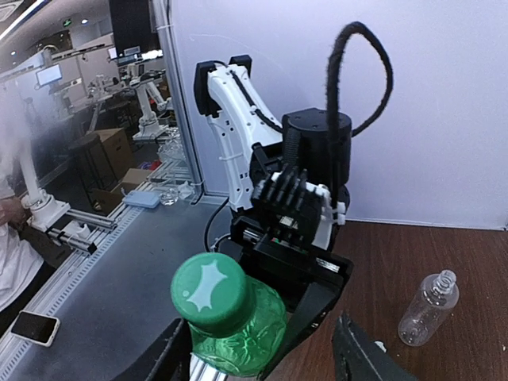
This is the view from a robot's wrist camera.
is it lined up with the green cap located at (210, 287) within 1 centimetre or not no
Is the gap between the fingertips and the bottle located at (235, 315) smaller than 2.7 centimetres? yes
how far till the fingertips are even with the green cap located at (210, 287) ~0.3 inches
